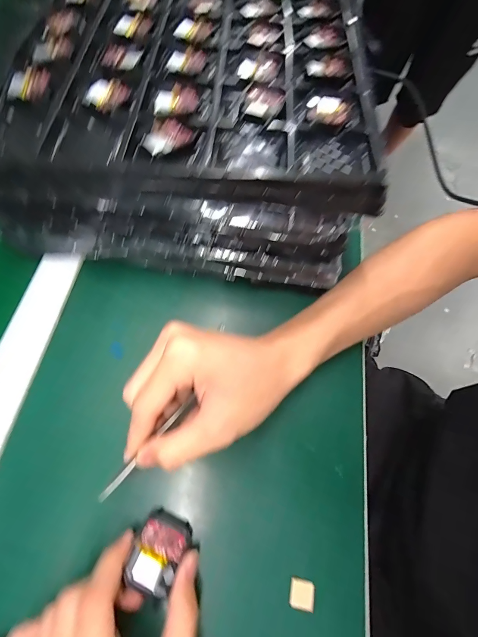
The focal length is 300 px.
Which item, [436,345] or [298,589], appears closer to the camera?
[298,589]

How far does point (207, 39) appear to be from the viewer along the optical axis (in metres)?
0.30

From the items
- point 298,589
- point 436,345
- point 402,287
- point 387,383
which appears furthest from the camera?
point 436,345

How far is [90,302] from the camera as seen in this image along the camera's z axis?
1.039 feet

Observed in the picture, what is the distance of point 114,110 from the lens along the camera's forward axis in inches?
10.04

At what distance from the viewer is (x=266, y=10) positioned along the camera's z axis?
33.4 centimetres

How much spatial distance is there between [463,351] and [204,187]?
3.997 ft

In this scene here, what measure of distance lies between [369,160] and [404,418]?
36.9cm

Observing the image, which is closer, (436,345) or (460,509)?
(460,509)

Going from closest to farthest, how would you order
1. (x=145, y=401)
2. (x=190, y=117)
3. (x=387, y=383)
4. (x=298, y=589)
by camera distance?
(x=145, y=401), (x=298, y=589), (x=190, y=117), (x=387, y=383)

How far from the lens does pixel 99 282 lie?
1.021 feet

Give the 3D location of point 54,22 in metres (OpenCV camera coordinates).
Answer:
(-0.191, -0.303, 0.295)

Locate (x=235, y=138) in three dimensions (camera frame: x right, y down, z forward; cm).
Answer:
(-0.5, -15.2, 25.3)

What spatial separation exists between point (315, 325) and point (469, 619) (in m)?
0.32

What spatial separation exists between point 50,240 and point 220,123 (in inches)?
7.40

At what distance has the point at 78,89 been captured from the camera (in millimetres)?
257

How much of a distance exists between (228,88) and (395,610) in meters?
0.55

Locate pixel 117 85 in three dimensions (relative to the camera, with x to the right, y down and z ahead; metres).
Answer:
(-0.111, -0.209, 0.263)

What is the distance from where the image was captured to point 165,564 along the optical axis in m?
0.21

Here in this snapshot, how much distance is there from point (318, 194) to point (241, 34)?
0.24 metres

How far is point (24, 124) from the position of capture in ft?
0.79

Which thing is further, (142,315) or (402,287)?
(142,315)

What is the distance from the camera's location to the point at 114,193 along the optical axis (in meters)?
0.24
